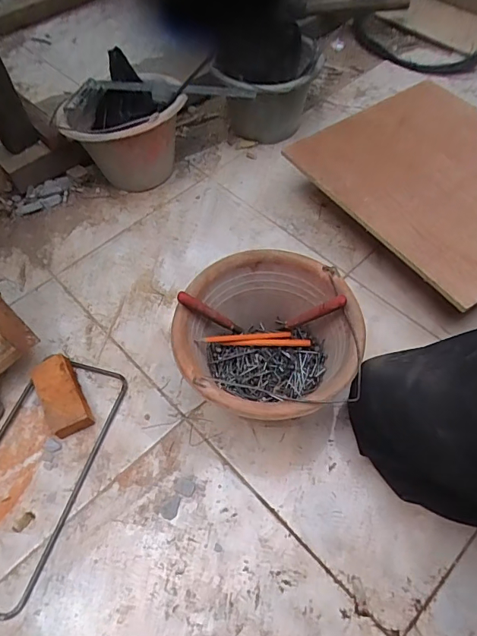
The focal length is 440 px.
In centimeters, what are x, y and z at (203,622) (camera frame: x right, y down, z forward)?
(-4.4, 38.0, 55.0)

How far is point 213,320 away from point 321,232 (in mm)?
349

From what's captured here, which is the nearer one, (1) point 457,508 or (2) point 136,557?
(1) point 457,508

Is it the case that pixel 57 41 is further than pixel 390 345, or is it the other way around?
pixel 57 41

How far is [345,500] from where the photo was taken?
0.621 meters

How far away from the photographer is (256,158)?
1.016m

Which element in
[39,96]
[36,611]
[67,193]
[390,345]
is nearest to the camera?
[36,611]

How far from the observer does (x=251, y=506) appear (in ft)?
2.039

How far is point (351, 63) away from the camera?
120.8 cm

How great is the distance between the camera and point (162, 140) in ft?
2.836

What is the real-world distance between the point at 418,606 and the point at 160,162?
85.6 centimetres

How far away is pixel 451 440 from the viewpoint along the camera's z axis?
480mm

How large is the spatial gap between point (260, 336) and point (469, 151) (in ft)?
1.751

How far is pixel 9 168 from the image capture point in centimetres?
95.5

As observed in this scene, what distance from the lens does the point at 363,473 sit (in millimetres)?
635

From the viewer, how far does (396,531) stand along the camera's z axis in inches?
23.60

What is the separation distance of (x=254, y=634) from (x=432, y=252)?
1.927 feet

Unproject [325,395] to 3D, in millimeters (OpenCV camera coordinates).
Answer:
(106, 94, 536)

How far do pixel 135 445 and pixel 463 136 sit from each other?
80.3 cm

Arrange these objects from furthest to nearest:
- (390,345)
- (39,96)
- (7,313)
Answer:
(39,96) → (390,345) → (7,313)

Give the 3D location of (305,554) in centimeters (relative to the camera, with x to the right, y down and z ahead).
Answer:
(9.0, 31.6, 58.8)

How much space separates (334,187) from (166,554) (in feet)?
2.091

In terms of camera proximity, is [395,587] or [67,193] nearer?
[395,587]
